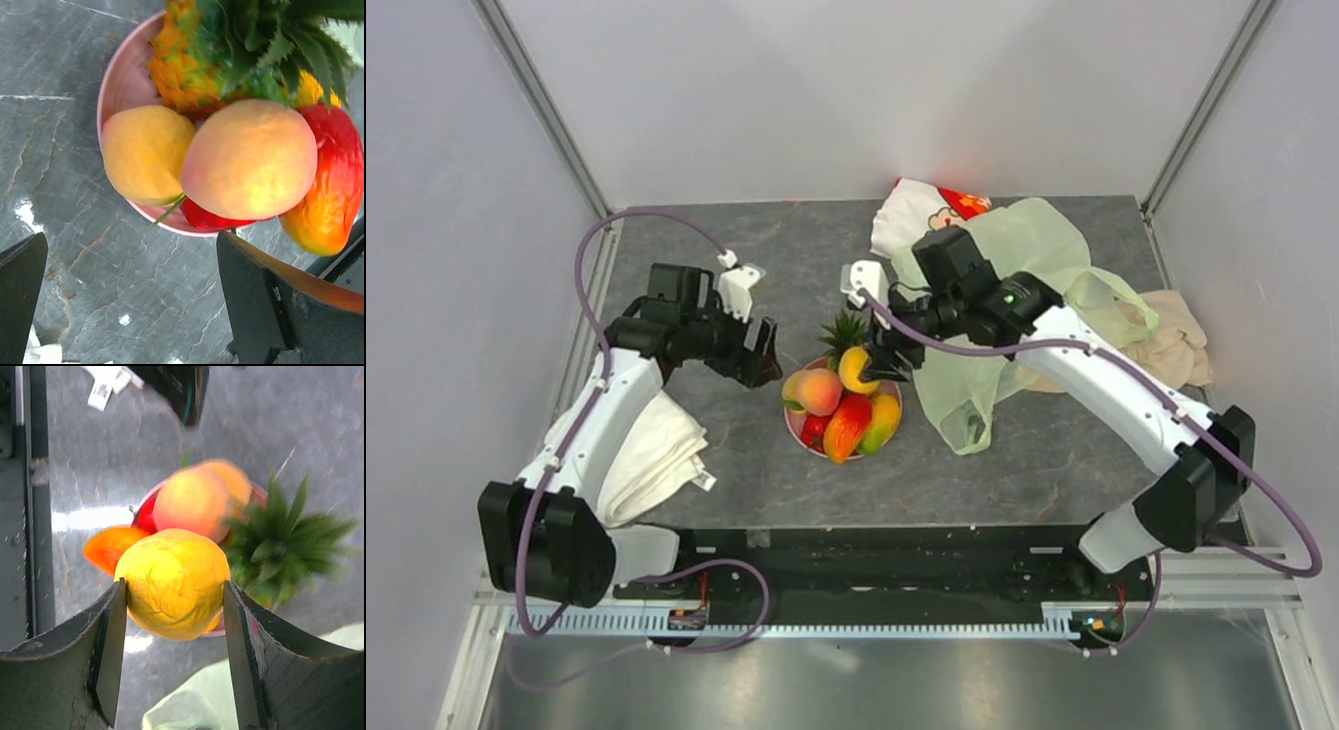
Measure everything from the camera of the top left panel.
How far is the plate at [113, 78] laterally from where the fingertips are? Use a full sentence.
Measured sideways from the fingers, the position of the plate at [113, 78] is 1.5 cm to the left.
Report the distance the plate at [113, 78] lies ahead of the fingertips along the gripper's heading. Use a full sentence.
The remaining forward travel before the fingers are even with the plate at [113, 78] is 16.5 cm.
